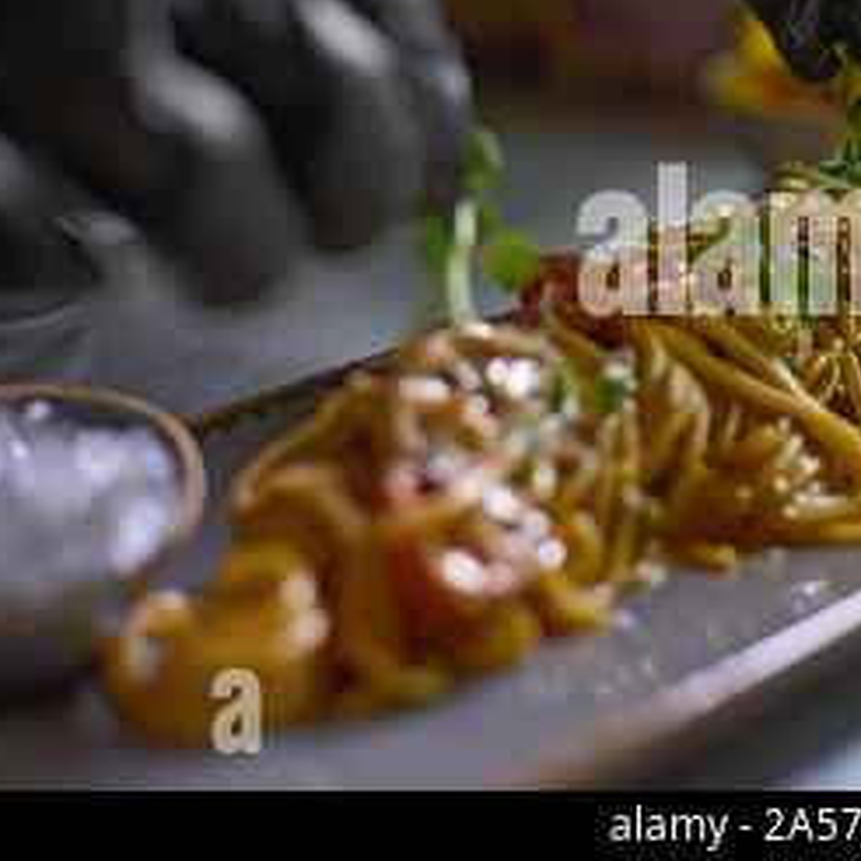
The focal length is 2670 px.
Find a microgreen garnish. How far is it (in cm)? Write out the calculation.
Position in the image: (470, 236)
Opposite edges: (460, 320), (488, 131)
Apparent size = √((488 − 460)² + (320 − 131)²) = 191 px
True size ≈ 3.4 cm
Distance from the camera = focal length × true size ÷ apparent size = 2670 × 3.4 ÷ 191 = 47.5 cm
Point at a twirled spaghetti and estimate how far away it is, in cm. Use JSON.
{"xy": [596, 474], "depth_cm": 47.4}
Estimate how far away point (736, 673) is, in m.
0.438
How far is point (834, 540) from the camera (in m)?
0.483
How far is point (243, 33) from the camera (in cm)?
43.4
